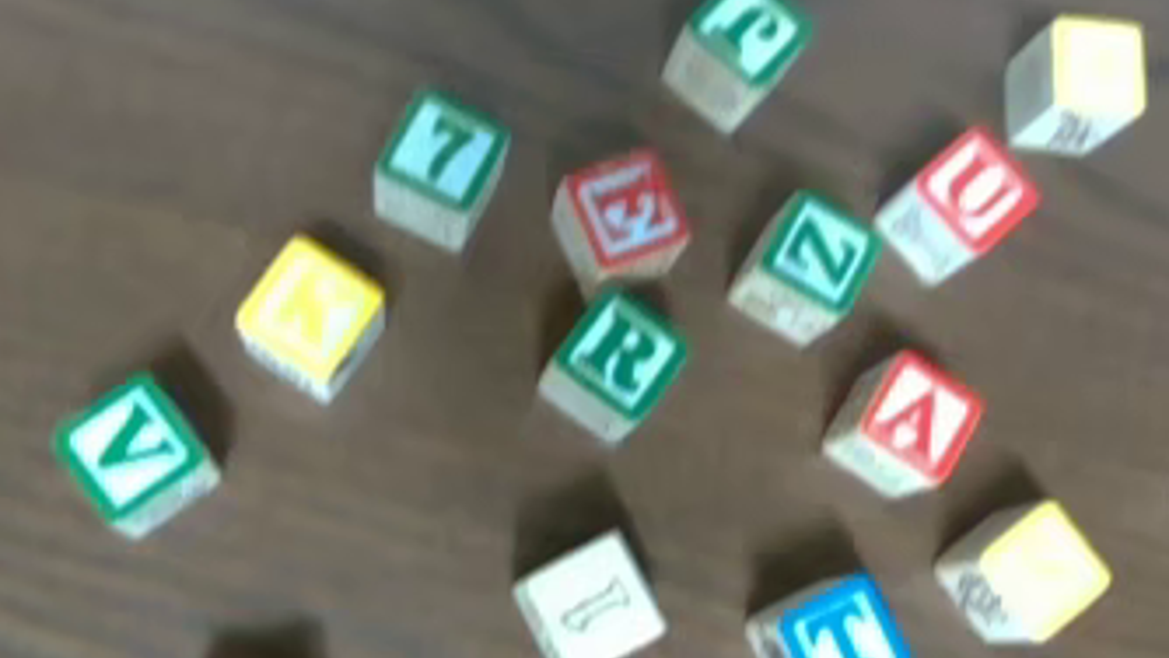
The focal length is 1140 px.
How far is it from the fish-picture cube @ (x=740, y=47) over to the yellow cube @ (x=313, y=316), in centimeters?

15.1 centimeters

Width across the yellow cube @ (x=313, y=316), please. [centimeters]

3.3 centimeters

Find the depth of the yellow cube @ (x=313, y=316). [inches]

12.2 inches

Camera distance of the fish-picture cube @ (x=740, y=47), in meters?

0.339 meters

